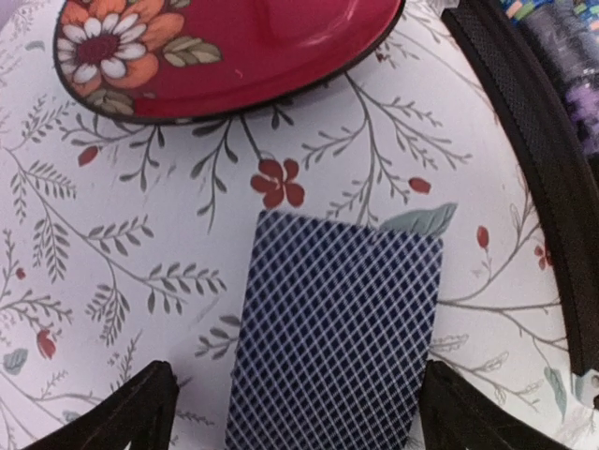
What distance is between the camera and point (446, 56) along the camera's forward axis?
0.115m

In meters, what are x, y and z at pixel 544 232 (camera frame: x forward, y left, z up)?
(0.102, -0.100, -0.005)

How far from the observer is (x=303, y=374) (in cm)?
8.9

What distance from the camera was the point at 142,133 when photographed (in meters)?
0.110

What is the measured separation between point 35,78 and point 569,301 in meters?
0.270

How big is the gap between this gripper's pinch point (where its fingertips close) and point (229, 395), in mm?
24

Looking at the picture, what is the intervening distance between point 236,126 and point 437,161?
74 millimetres

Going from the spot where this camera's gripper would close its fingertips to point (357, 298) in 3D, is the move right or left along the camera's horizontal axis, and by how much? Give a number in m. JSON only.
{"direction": "right", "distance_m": 0.017}

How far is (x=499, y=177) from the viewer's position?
106mm

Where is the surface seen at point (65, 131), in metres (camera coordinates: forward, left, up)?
(0.111, 0.102, 0.039)

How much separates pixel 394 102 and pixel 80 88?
12.0cm

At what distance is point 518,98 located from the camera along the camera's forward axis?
9.3cm

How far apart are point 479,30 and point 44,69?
0.676 ft

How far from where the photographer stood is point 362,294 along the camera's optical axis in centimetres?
9.2

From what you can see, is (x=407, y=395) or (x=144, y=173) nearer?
(x=407, y=395)

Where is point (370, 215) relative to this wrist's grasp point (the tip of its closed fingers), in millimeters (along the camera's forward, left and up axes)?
(11, -24, 54)

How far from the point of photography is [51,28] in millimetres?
123

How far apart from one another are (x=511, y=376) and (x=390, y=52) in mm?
138

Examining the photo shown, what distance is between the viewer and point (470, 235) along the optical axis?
0.103 m

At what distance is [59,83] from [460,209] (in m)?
0.185

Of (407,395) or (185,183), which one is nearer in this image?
(407,395)

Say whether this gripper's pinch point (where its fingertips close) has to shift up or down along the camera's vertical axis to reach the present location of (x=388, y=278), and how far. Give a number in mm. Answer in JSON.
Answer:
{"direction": "up", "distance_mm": 34}

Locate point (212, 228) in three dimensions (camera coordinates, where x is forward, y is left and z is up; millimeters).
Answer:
(104, 28, -3)

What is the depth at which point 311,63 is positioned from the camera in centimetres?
9.5
